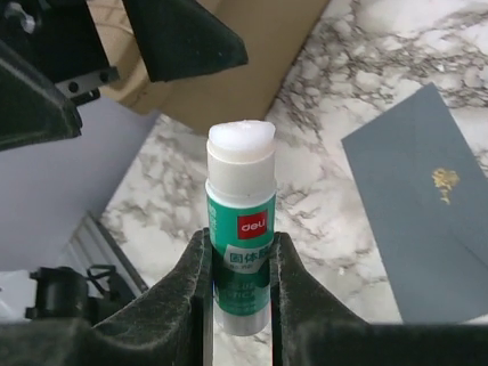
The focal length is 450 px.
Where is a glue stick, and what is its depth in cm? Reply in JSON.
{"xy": [240, 146], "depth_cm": 10.7}
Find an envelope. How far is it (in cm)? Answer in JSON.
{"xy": [458, 265], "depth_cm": 35.9}
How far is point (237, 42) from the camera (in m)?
0.211
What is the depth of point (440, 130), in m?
0.415
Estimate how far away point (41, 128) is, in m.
0.152
